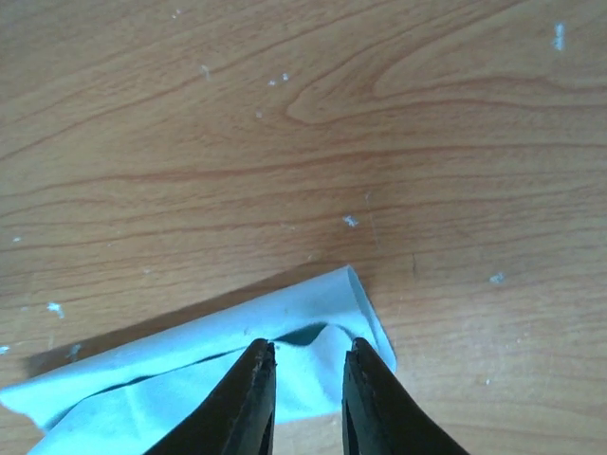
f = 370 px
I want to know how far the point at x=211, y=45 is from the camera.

Its depth is about 11 cm.

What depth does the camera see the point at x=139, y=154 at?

I'd say 12 cm.

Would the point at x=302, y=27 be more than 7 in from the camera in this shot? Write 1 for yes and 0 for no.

0

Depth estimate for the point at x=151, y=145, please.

12 cm.

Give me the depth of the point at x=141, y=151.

12 cm.

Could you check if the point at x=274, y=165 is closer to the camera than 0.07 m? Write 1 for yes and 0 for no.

0

